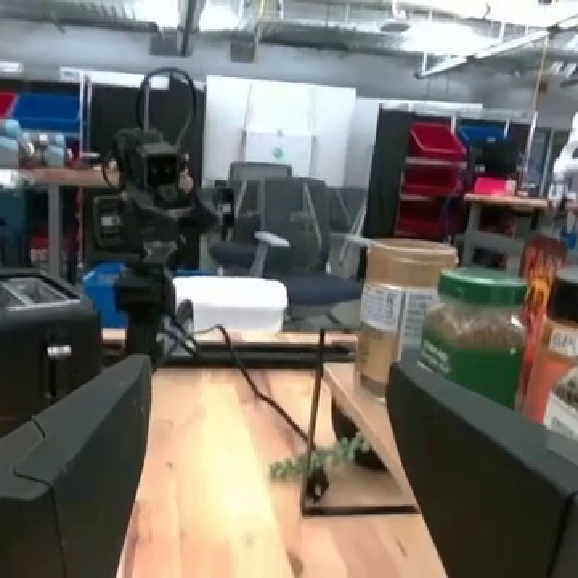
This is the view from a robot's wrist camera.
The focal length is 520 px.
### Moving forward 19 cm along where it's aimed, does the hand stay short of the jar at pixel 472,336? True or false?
False

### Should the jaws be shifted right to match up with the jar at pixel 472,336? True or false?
True

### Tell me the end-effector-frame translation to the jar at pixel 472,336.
Right by 12.0 cm, down by 6.2 cm, forward by 15.1 cm

